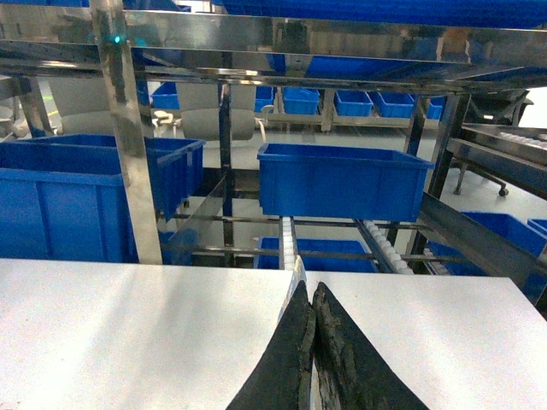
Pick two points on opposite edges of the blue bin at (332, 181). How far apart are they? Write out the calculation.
Physical size ≈ 44.7 cm
Edge pixels: (259, 178), (423, 186)
Size in the image = √((423 − 259)² + (186 − 178)²) = 164 px
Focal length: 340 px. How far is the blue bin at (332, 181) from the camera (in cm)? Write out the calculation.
Depth = focal length × physical size / size in the image = 340 × 44.7 / 164 = 92.7 cm
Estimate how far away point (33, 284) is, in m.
0.488
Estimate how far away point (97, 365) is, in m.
0.383
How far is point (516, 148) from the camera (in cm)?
83.9
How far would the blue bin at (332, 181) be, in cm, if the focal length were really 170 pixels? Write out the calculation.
Depth = focal length × physical size / size in the image = 170 × 44.7 / 164 = 46.3 cm
